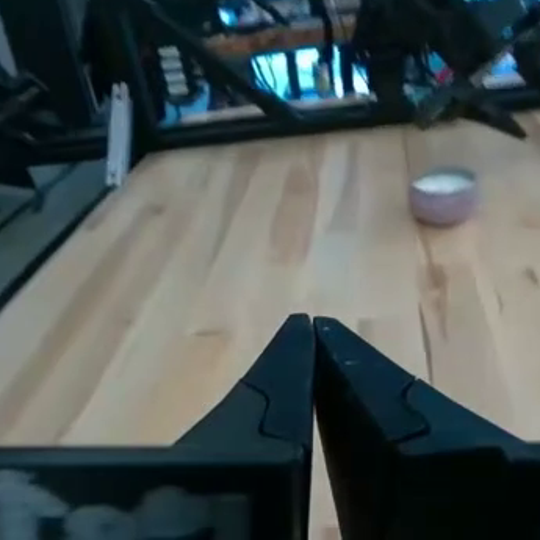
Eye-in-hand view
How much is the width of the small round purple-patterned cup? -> 5.9 centimeters.
